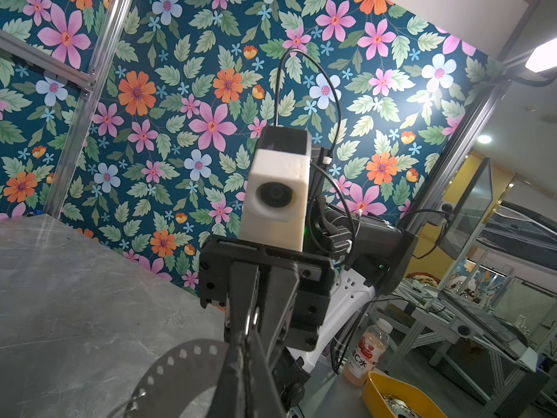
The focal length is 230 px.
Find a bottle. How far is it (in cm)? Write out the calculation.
Position in the image: (373, 344)
Edge pixels: (349, 381), (387, 321)
Span in the image = √((387 - 349)² + (381 - 321)²) = 71 px
Actual span ≈ 20.0 cm
Distance = focal length × actual span / span in the image = 230 × 20.0 / 71 = 64.8 cm
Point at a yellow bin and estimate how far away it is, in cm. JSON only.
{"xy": [400, 388], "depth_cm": 70.5}
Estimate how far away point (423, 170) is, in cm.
67.4
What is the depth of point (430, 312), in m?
0.696
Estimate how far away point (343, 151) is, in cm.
68.3
